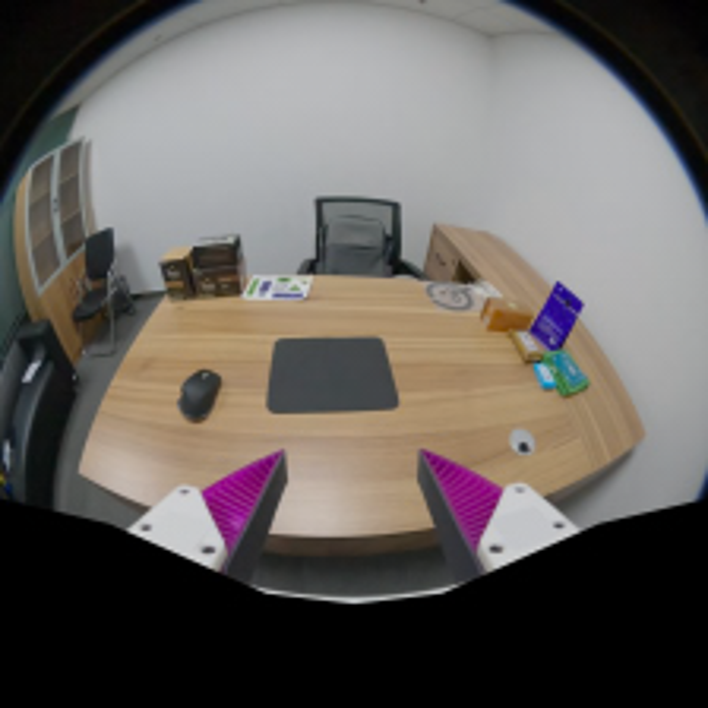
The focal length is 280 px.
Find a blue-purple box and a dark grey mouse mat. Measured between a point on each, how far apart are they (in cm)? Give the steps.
Blue-purple box: at (561, 314), depth ≈ 65.4 cm
Dark grey mouse mat: at (330, 377), depth ≈ 56.5 cm
Offset in the image plane ≈ 69.2 cm
Depth offset = 65.4 − 56.5 = 8.9 cm
Distance = √(offset in the image plane² + depth offset²) = √(69.2² + 8.9²) = 69.8 cm
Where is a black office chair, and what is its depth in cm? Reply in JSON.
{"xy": [361, 238], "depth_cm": 117.9}
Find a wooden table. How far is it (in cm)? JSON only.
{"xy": [380, 450], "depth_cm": 45.8}
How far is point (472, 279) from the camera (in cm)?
128.2
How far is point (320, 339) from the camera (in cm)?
64.8
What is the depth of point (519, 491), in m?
0.092
